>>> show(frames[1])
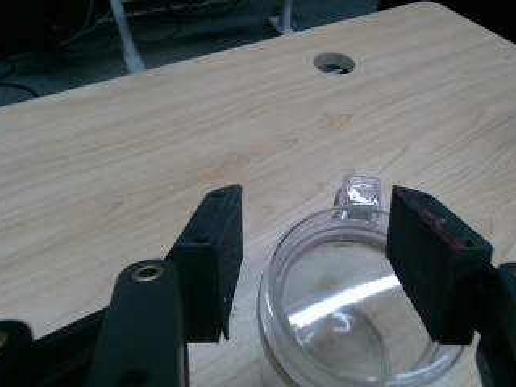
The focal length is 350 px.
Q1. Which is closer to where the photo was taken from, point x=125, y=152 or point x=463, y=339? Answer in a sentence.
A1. Between point x=125, y=152 and point x=463, y=339, the one that comes first in depth is point x=463, y=339.

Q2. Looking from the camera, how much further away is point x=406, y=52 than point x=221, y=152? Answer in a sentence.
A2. Along the optical axis, point x=406, y=52 is offset behind point x=221, y=152 by 0.108 meters.

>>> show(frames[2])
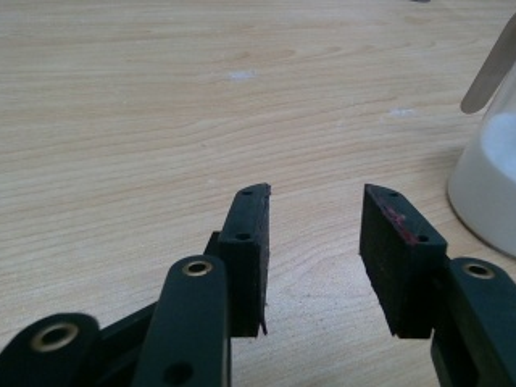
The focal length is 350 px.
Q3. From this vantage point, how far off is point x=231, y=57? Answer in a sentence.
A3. Looking through the camera, point x=231, y=57 is about 0.297 meters away.

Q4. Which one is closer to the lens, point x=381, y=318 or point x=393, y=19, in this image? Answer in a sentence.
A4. For point x=381, y=318 versus point x=393, y=19, closer to the camera is point x=381, y=318.

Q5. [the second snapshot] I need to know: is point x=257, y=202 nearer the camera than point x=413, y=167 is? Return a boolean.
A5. True

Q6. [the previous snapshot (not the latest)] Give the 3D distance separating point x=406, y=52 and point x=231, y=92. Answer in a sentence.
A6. A straight line from point x=406, y=52 to point x=231, y=92 would be 0.233 meters long.

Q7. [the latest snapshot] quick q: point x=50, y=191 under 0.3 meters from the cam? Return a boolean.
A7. True

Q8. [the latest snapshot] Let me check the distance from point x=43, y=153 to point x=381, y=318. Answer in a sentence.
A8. Measured in 3D, the distance from point x=43, y=153 to point x=381, y=318 is 0.190 meters.

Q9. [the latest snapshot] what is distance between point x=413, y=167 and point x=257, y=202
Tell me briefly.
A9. Straight-line distance, point x=413, y=167 to point x=257, y=202: 0.152 meters.

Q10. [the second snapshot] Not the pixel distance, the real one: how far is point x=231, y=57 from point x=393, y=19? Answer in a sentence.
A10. The estimated distance from point x=393, y=19 to point x=231, y=57 is 0.228 meters.

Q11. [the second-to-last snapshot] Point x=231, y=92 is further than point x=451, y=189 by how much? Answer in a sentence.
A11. Point x=231, y=92 sits deeper in the scene than point x=451, y=189, by 0.086 meters.

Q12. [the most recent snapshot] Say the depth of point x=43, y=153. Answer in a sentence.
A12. Relative to the camera, point x=43, y=153 sits at a depth of 0.197 meters.

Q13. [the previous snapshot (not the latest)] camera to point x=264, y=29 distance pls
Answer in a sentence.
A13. From where the picture was taken, point x=264, y=29 is about 1.784 meters away.

